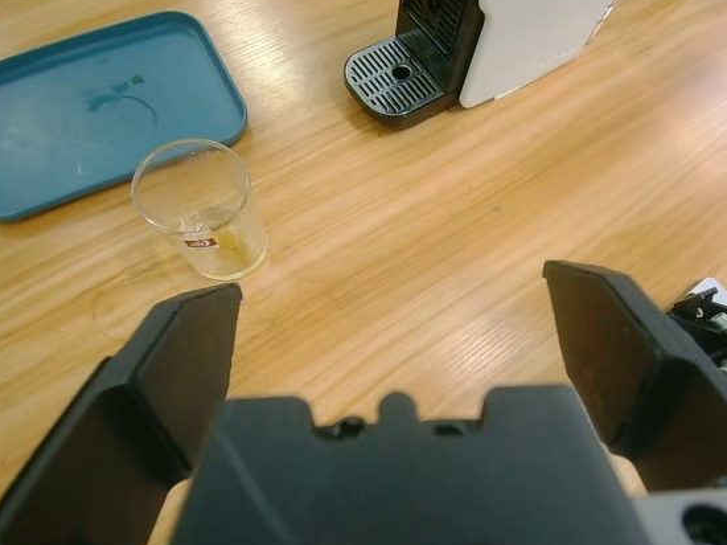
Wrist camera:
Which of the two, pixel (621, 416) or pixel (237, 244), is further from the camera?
Pixel (237, 244).
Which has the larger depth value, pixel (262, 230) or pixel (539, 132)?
Pixel (539, 132).
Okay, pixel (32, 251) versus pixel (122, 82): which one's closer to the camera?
Pixel (32, 251).
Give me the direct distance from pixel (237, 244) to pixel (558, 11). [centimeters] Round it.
35 centimetres.
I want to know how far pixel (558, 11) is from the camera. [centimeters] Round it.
36 centimetres.
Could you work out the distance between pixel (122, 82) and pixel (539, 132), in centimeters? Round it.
41 centimetres.
